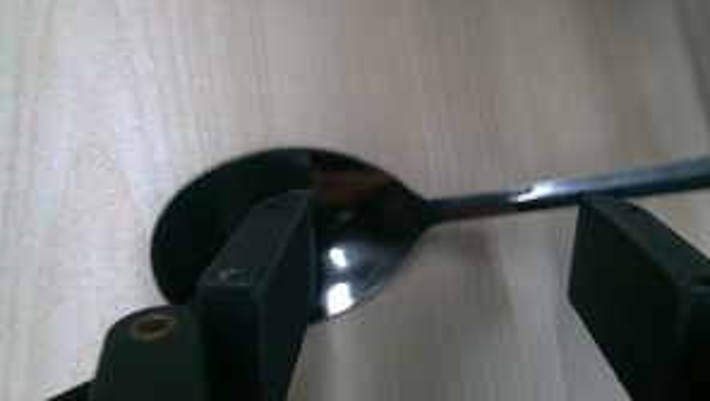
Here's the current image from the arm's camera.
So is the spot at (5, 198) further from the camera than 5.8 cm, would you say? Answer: yes
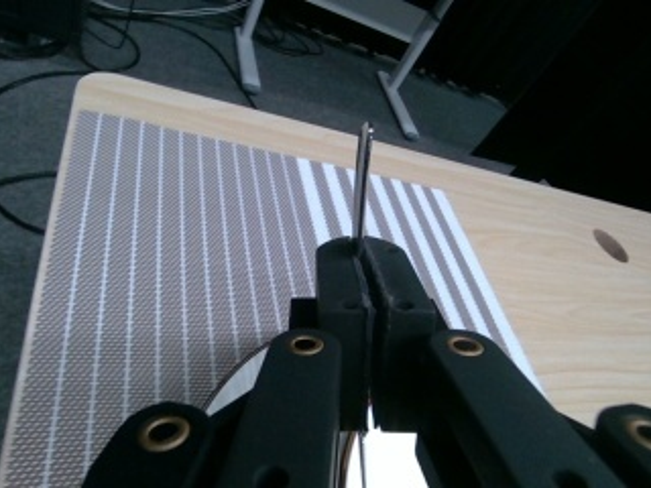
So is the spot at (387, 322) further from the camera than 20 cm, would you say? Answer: no
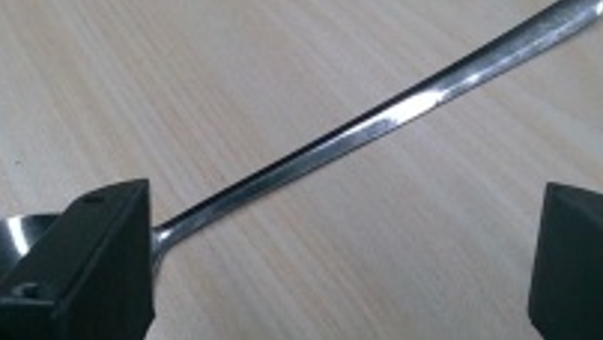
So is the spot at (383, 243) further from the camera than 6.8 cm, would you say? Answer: yes
